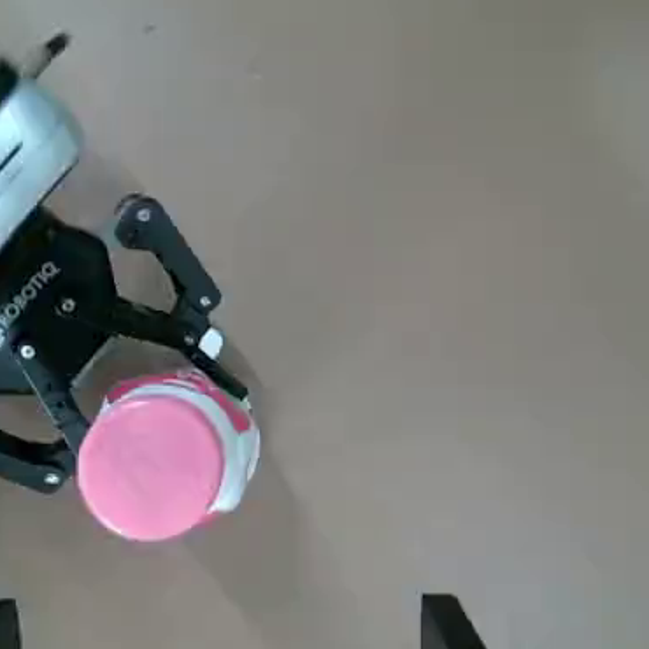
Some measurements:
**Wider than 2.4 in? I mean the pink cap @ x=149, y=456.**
No

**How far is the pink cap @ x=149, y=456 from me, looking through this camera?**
0.186 m or so.

